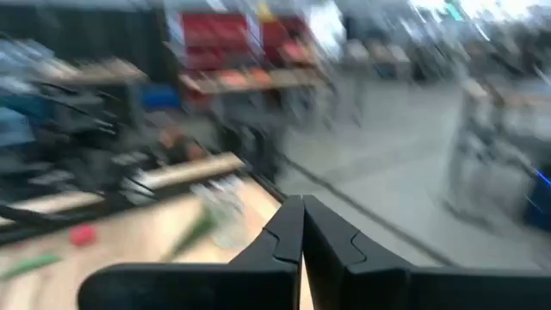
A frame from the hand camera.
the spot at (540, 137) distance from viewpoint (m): 2.0
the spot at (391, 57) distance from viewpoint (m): 4.5
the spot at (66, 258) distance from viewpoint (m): 0.5
